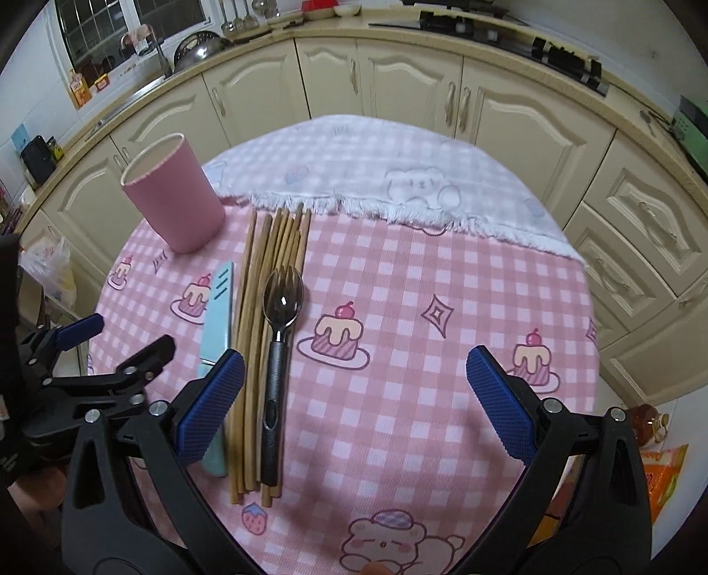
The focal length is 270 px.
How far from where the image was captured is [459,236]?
23.8 centimetres

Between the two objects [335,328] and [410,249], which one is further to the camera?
[410,249]

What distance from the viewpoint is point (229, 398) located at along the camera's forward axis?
9.3cm

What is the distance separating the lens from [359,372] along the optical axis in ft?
0.60

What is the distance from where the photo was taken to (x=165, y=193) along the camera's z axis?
19.8cm

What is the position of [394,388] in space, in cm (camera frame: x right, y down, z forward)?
(2.6, 8.0, 17.5)

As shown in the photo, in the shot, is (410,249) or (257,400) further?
(410,249)

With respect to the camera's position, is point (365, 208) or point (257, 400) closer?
point (257, 400)

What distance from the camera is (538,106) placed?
431 millimetres

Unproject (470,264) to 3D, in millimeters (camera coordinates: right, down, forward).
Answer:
(98, -7, 222)

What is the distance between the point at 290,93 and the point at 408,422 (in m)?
1.34

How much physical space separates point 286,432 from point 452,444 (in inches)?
4.51

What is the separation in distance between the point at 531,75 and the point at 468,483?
0.69 m

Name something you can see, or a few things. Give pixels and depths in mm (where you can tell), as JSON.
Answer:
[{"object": "white cloth", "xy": [398, 176], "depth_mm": 284}, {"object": "orange packet", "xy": [664, 477]}, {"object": "pink checked cloth", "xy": [398, 354], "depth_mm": 189}, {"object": "empty pink cup", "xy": [175, 194], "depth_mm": 207}, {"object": "black-handled spork", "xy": [278, 335], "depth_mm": 192}, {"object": "light-blue knife", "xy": [217, 319], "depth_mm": 213}]

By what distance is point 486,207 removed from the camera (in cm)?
25.1

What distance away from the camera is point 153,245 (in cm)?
27.7

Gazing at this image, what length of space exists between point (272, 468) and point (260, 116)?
1.28 m

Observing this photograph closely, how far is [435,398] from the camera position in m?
0.17
